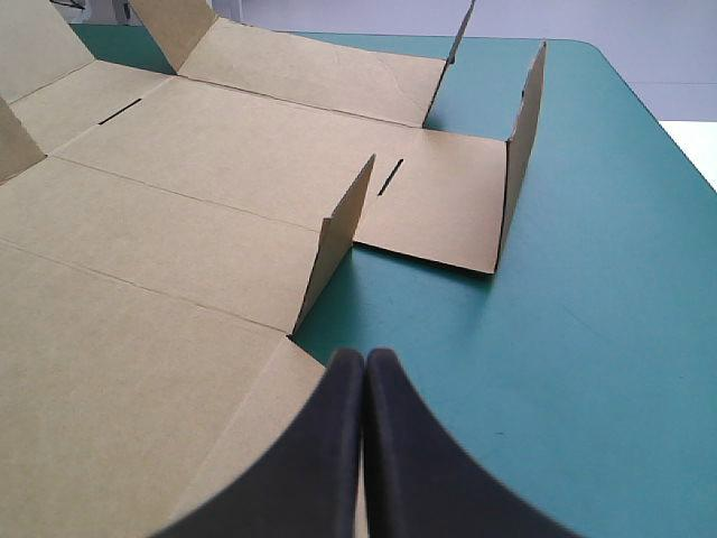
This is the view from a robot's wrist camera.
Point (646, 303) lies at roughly 14.5 in from the camera.
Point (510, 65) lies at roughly 25.6 in from the camera.
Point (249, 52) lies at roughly 24.9 in from the camera.
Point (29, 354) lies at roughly 12.4 in from the camera.
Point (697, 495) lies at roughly 10.7 in from the camera.
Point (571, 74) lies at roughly 25.2 in from the camera.
